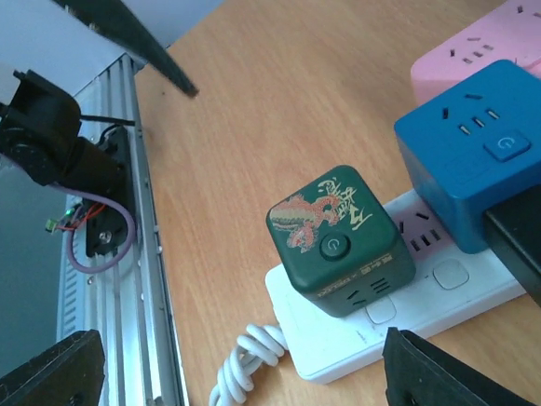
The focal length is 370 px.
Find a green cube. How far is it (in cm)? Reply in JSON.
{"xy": [336, 242], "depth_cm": 17.2}
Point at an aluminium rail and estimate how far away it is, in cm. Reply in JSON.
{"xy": [144, 279], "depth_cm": 36.5}
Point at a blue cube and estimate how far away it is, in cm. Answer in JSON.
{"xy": [471, 158], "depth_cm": 15.8}
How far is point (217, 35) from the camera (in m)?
0.515
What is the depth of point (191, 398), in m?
0.279
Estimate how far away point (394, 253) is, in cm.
16.8
